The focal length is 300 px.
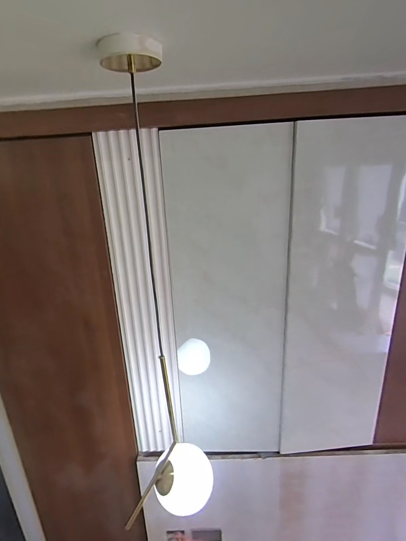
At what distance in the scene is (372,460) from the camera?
111.9 cm

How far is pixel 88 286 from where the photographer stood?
876 mm

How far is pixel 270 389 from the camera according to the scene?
987 millimetres

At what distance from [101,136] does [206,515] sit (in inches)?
57.04

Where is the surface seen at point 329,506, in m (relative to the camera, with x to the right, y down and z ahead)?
(0.530, 0.990, 1.263)

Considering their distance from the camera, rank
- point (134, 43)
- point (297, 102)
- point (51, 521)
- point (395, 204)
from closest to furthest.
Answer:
point (134, 43) < point (297, 102) < point (51, 521) < point (395, 204)

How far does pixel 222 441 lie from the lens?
1.086 m

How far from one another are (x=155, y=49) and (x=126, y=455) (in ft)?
4.067

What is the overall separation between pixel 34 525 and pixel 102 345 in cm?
93.2

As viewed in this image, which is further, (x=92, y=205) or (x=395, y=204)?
(x=395, y=204)

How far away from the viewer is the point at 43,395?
1.017 meters

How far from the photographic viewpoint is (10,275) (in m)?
0.840

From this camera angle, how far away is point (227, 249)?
0.855 metres

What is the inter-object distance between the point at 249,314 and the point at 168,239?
33.3cm

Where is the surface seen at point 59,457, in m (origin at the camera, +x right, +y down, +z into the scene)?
(-0.551, 0.714, 1.112)

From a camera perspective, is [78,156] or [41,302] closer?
[78,156]

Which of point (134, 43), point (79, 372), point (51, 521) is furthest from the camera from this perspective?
point (51, 521)

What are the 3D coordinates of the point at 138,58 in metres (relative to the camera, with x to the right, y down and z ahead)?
(-0.102, -0.335, 0.460)

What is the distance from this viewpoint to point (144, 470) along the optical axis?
1060mm

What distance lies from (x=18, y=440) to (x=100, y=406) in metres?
0.342

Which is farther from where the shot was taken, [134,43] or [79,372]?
[79,372]

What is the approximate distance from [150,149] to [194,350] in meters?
0.809

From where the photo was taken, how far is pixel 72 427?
3.529 ft
